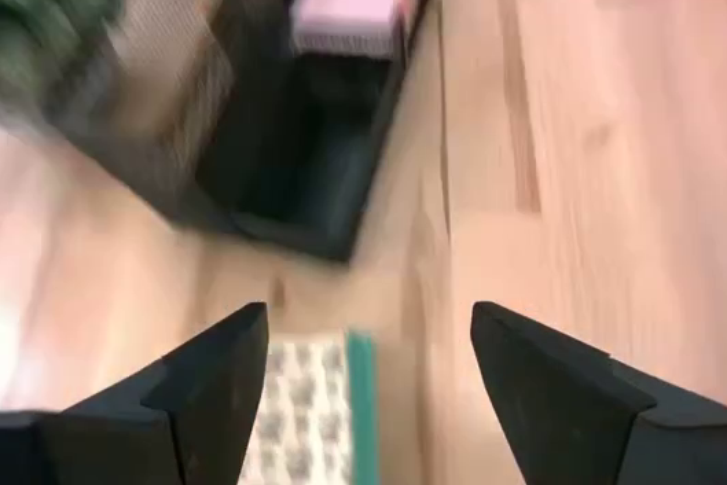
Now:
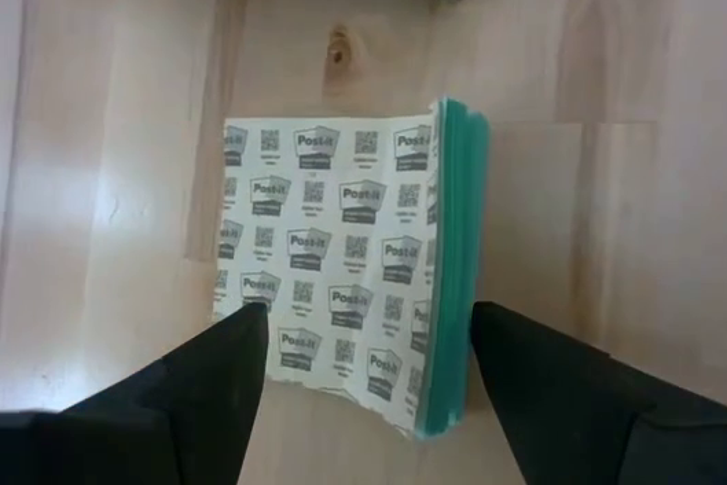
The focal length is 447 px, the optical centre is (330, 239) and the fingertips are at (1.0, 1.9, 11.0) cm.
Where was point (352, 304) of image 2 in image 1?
[300, 461]
